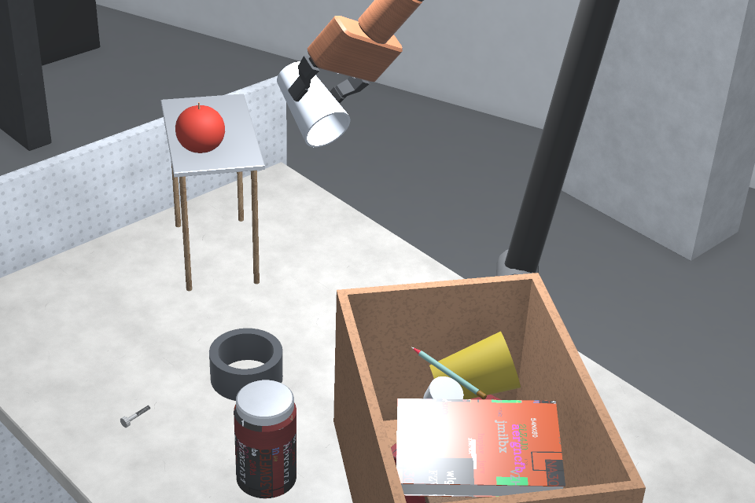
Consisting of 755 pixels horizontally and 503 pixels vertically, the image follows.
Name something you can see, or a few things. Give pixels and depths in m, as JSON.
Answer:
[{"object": "cup", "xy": [314, 109], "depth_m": 1.598}]

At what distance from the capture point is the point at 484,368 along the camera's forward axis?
1.530m

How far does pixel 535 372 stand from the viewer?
1.592 m

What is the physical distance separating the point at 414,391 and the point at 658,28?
73.75 inches

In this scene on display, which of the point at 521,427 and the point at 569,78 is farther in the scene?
the point at 569,78

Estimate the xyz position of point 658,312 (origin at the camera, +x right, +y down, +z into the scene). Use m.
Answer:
(0.730, 0.158, 3.239)

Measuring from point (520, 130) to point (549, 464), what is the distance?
2.698 meters

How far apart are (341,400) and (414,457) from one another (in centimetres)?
19.5

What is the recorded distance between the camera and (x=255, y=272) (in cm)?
190.2

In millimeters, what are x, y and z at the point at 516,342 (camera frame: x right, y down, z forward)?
(182, 119, 1633)

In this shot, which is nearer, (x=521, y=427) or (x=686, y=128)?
(x=521, y=427)

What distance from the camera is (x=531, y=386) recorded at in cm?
161.7

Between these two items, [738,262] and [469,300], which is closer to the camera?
[469,300]

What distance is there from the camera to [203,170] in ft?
5.773

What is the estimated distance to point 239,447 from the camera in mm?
1512

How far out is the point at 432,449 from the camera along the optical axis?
1414mm

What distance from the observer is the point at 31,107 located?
12.192 ft

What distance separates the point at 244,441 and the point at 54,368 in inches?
15.01
